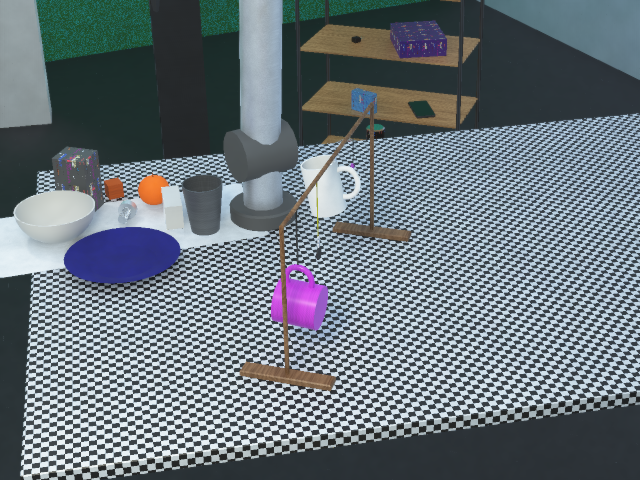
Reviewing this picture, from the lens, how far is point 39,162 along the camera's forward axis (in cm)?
474.3

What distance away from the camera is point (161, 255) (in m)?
2.286

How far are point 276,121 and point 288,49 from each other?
3.696 meters

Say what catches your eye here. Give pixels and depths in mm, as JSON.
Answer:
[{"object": "mug", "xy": [300, 300], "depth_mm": 1887}, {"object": "plate", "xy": [122, 255], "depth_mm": 2297}]

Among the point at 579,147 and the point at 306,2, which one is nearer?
the point at 579,147

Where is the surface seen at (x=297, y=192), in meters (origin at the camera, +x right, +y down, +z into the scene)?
(-0.050, -0.105, 2.543)

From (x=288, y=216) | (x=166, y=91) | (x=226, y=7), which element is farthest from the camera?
(x=226, y=7)

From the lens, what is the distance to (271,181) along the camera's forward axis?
7.755 feet

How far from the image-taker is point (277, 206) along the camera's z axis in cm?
240.1

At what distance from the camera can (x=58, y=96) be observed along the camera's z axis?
5402 millimetres

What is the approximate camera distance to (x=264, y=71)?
2.229 meters

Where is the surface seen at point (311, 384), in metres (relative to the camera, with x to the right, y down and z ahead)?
(-0.014, 0.238, 1.889)

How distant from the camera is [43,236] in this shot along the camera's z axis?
2304mm

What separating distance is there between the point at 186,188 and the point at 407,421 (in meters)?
0.797

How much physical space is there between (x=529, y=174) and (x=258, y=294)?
77.6 cm

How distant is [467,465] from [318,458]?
0.391 meters

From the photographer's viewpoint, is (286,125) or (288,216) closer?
(288,216)

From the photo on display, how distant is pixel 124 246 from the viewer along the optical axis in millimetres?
2330
